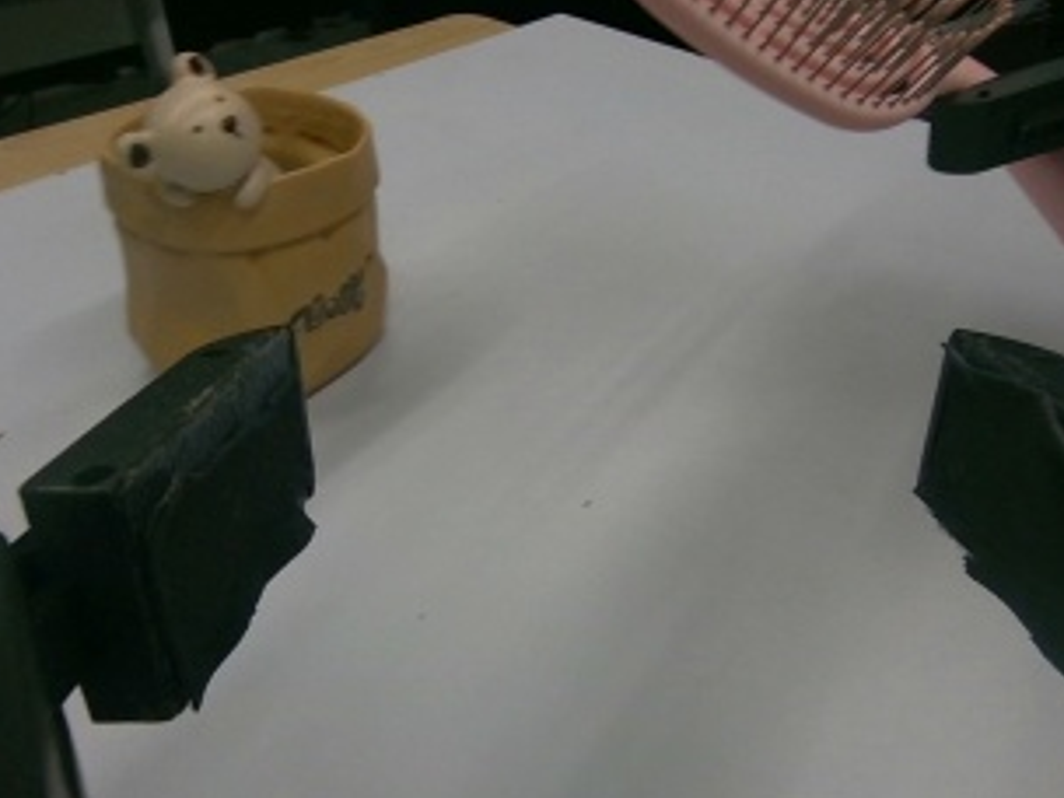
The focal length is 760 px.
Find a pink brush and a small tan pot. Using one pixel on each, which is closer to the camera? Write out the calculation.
Pink brush: pixel (852, 47), depth ≈ 18.1 cm
Small tan pot: pixel (236, 267), depth ≈ 20.9 cm
Depths: 18.1 < 20.9
Closer to the camera: pink brush
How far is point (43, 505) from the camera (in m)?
0.06
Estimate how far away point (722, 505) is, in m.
0.24
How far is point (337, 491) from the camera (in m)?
0.23
